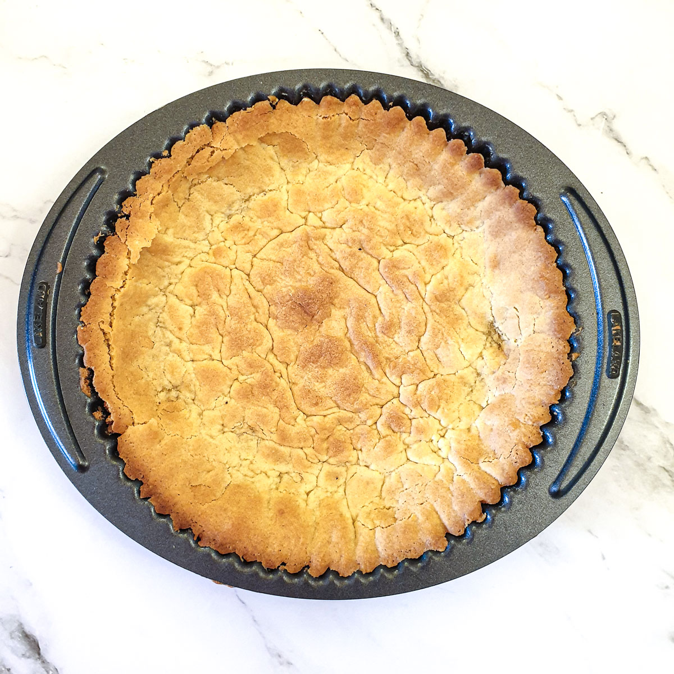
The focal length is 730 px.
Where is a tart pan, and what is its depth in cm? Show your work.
Pixel: (484, 135)
Opposite edges: (21, 314), (634, 347)
Size in pixels = √((634 − 21)² + (347 − 314)²) = 614 px
Physical size ≈ 31.5 cm
Depth = focal length × physical size ÷ size in pixels = 730 × 31.5 ÷ 614 = 37.5 cm
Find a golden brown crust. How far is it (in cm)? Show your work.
Pixel: (324, 336)
Opposite edges: (91, 288), (563, 383)
Size in pixels = √((563 − 91)² + (383 − 288)²) = 481 px
Physical size ≈ 25.4 cm
Depth = focal length × physical size ÷ size in pixels = 730 × 25.4 ÷ 481 = 38.5 cm
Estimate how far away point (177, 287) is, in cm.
38.5
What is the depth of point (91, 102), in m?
0.415
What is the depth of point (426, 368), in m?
0.385
